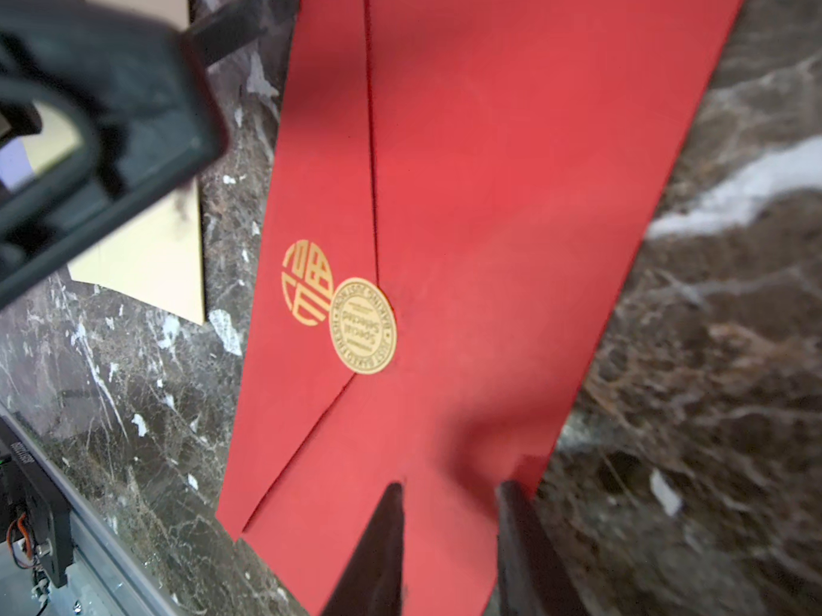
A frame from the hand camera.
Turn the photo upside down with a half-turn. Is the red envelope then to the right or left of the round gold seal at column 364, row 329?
Left
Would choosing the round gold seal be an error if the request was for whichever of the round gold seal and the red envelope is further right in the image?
Yes
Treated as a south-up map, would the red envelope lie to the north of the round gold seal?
No
